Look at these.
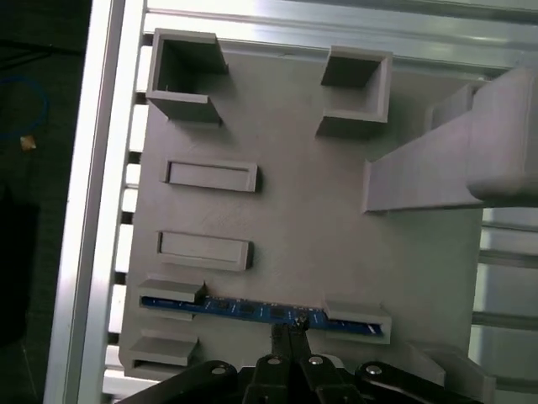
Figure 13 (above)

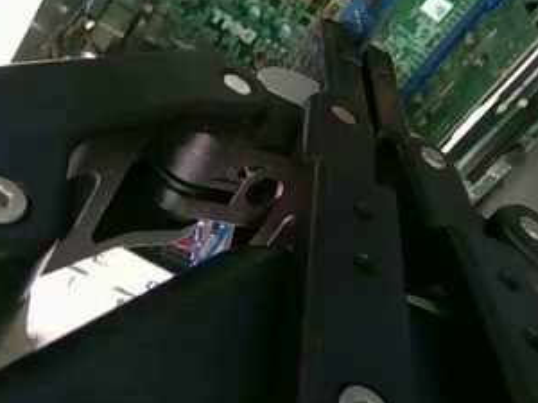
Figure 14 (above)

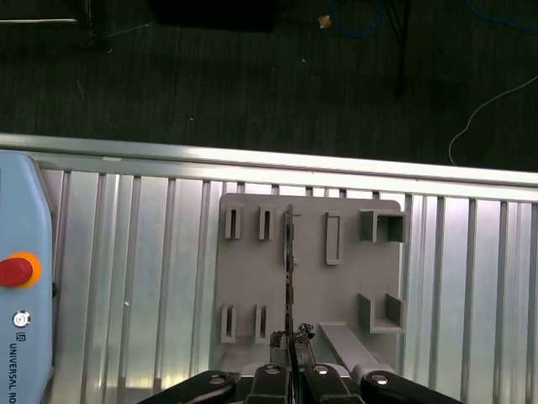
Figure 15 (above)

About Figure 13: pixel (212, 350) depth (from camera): 21 cm.
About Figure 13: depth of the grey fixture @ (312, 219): 21 cm.
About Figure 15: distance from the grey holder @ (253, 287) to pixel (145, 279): 12 cm.
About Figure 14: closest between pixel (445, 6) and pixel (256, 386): Pixel (256, 386).
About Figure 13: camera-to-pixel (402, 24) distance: 22 cm.
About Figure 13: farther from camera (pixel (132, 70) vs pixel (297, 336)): Pixel (132, 70).
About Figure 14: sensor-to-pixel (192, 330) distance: 8 cm.
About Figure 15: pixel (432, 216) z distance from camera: 39 cm.
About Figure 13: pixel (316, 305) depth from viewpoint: 21 cm.
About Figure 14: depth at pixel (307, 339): 7 cm.
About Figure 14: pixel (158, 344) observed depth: 7 cm.
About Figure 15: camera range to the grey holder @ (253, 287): 37 cm.
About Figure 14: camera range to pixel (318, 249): 9 cm.
